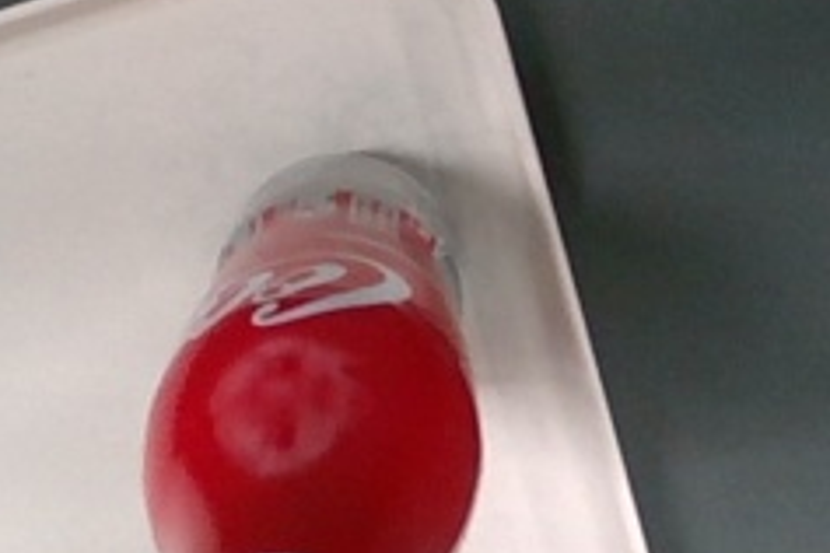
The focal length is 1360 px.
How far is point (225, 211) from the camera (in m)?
0.315
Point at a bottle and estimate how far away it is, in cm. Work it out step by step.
Position in the image: (313, 428)
Edge pixels: (151, 519), (462, 526)
Apparent size = sqrt((462 - 151)**2 + (526 - 519)**2) = 311 px
Physical size ~ 4.3 cm
Distance = focal length * physical size / apparent size = 1360 * 4.3 / 311 = 18.8 cm
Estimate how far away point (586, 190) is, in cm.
30.4
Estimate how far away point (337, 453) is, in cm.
17.5
